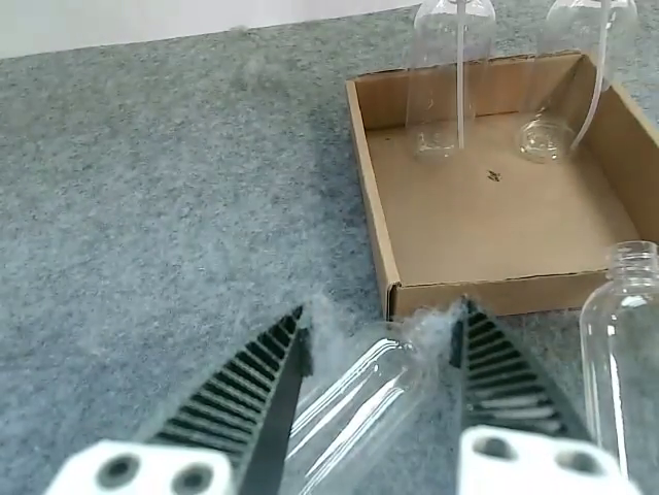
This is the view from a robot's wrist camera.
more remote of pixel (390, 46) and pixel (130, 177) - Pixel (390, 46).
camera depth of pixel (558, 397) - 90 millimetres.
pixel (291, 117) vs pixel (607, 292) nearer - Pixel (607, 292).
